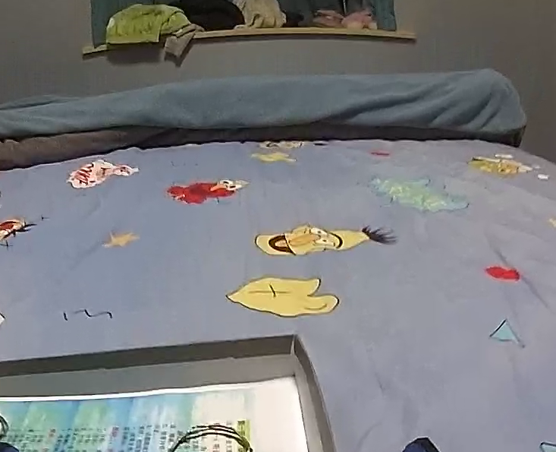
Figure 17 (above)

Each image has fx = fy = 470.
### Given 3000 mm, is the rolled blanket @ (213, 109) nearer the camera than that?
Yes.

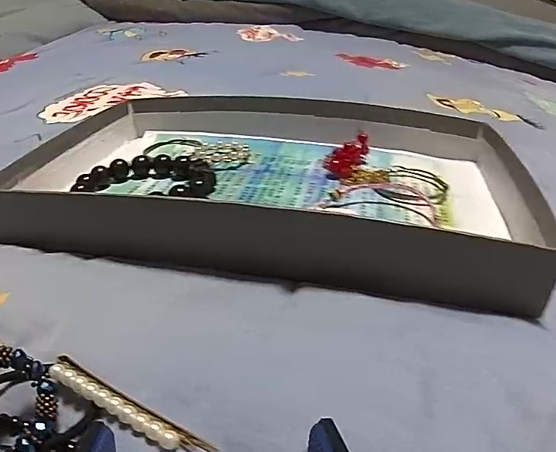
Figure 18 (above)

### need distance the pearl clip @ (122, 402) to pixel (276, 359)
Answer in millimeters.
Close to 54 mm.

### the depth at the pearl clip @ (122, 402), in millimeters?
Depth: 133 mm.

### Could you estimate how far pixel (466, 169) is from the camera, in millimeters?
Its depth is about 332 mm.

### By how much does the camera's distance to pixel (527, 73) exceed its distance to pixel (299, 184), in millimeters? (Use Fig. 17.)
1388 mm farther.

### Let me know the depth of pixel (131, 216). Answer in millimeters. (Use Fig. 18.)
Around 204 mm.

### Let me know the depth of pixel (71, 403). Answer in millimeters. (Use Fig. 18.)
It's roughly 138 mm from the lens.

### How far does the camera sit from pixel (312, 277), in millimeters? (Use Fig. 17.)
Close to 456 mm.

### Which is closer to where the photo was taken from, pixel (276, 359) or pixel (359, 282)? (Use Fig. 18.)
The nearer one is pixel (276, 359).

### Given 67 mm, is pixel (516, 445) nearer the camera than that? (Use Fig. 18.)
No.

